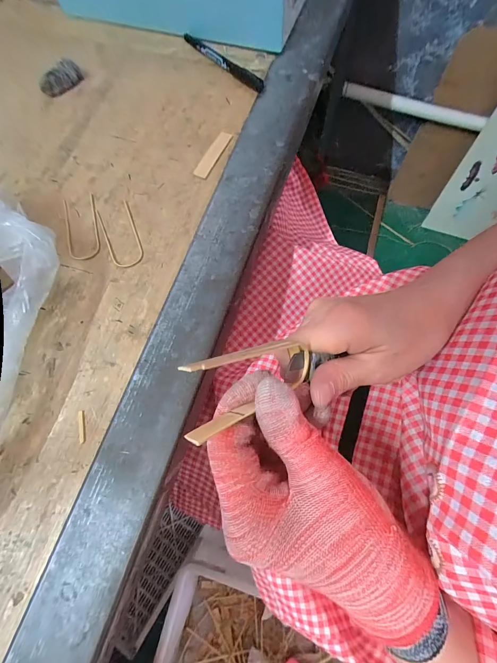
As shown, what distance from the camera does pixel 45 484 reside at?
228 millimetres

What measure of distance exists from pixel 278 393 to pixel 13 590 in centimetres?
24.4

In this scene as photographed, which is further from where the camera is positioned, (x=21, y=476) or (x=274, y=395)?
(x=21, y=476)

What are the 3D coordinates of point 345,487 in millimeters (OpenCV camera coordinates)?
(44, 71, 135)

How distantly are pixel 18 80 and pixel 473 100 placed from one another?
104.3cm

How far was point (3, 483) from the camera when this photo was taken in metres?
0.23

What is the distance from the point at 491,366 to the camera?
0.16 meters

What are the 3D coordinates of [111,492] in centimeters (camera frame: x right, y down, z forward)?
(-10.2, 12.0, 22.1)

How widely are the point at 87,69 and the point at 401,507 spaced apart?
559mm

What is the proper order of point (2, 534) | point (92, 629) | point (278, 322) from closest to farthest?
1. point (92, 629)
2. point (2, 534)
3. point (278, 322)

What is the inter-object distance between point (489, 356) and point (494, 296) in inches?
1.69

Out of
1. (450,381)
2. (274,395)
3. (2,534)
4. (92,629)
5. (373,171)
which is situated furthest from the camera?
(373,171)

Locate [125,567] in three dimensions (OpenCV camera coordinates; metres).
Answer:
(-0.086, 0.164, 0.207)

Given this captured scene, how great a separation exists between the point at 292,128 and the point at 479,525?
1.184ft

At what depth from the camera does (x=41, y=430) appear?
24.0 centimetres

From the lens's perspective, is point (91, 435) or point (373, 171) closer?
point (91, 435)

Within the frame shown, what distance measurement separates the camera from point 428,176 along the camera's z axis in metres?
1.00

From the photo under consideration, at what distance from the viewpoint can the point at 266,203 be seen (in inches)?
11.61

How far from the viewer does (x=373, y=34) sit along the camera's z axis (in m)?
0.72

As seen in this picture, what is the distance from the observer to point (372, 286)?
0.35 metres

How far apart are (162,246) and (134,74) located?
0.764 feet

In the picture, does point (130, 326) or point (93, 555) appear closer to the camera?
point (93, 555)

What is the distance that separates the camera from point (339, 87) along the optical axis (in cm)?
81.1
